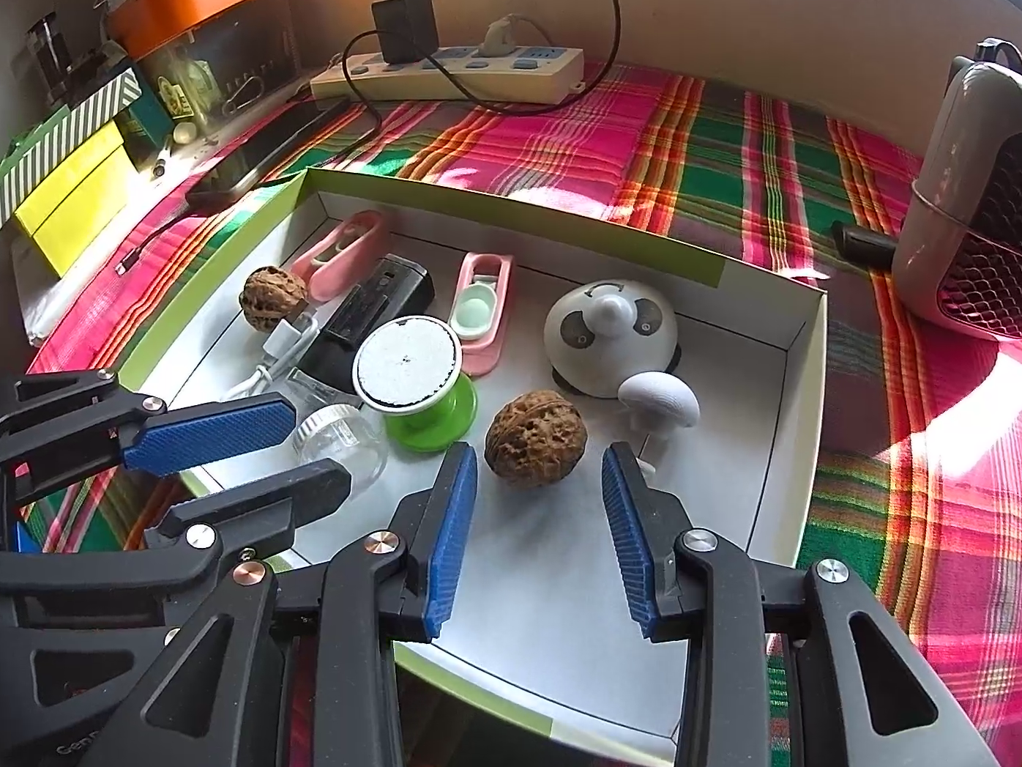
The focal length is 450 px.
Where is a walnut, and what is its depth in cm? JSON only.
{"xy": [536, 441], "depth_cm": 11.9}
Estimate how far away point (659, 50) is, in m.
0.334
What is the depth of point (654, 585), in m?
0.070
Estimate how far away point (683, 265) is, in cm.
15.0
